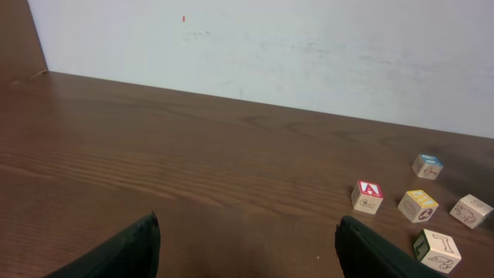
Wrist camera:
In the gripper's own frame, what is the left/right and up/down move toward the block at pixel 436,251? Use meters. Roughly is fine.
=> 0.20 meters to the right, 0.15 meters down
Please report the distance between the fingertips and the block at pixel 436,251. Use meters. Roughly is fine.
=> 0.27 meters
